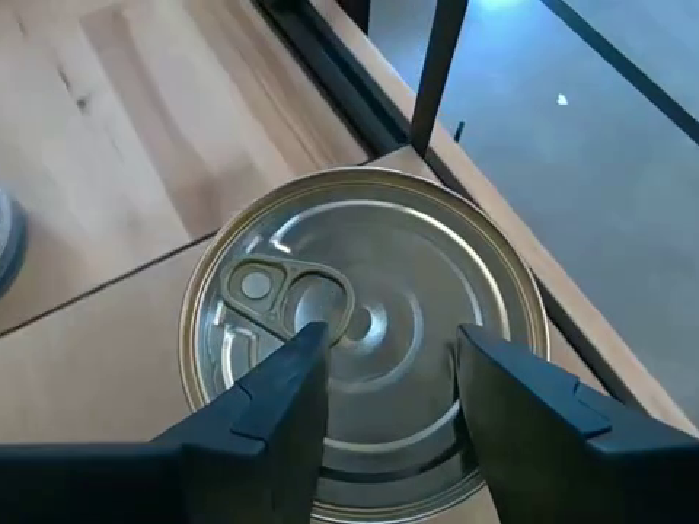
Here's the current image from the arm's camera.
- Calculate the distance from the gold pull-tab tin near (360, 335) to the spot at pixel (273, 82). [centimetres] Round it. Just the number.
= 16
- please estimate depth for the spot at pixel (104, 51)
[centimetres] Round it. Just the number.
= 24
- i need the depth for the spot at pixel (538, 494)
[centimetres] Round it. Just the number.
= 7
- Does the spot at pixel (139, 124) appear closer to the camera than the gold pull-tab tin near (360, 335) in this picture?
= No.
- Using depth, how far is the spot at pixel (203, 313) from the spot at pixel (139, 124)? [centimetres] Round it. Just the number.
= 14
